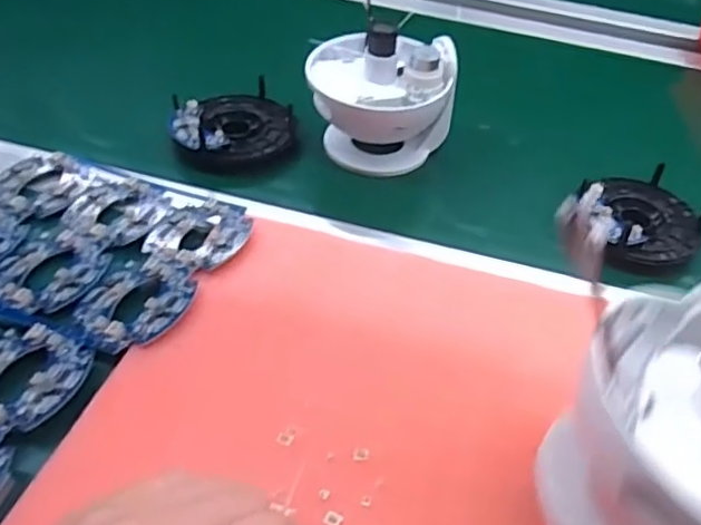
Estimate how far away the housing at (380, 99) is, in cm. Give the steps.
Endpoints: (376, 22), (376, 177)
Real size ≈ 13.2 cm
Size in pixels = 177 - 22 = 155 px
Focal length ≈ 650 px
Distance from the camera = focal length × real size / size in pixels = 650 × 13.2 / 155 = 55.4 cm
